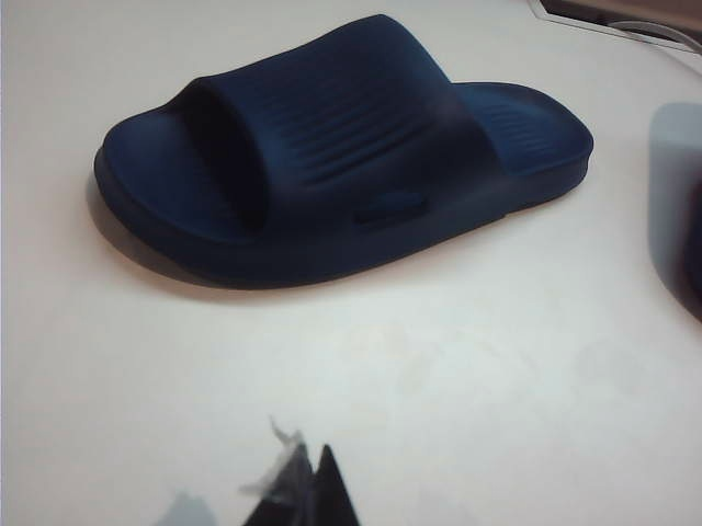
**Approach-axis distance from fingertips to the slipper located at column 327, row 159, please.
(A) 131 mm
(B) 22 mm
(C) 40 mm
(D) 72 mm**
A

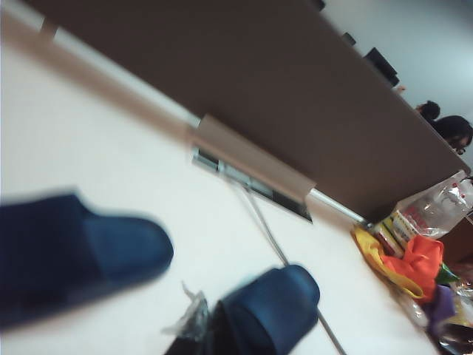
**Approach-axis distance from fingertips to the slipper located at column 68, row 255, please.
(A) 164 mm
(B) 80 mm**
A

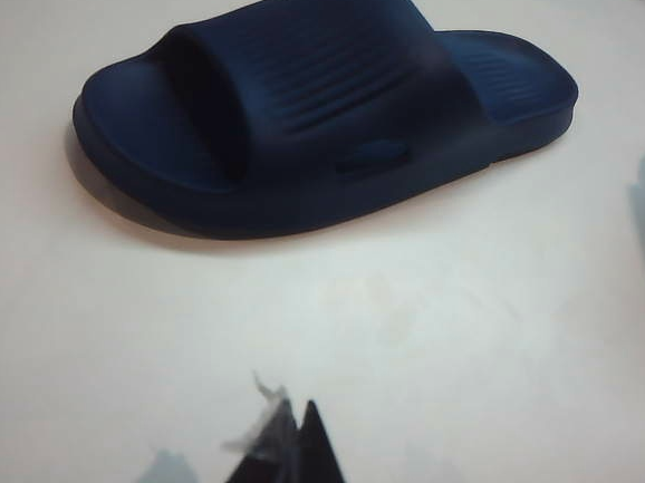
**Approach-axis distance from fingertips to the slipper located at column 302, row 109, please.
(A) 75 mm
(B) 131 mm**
B

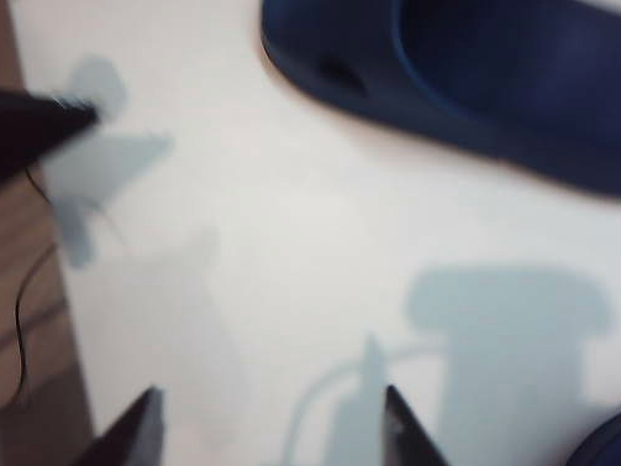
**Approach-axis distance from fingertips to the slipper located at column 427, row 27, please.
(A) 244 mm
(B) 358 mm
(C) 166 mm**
A

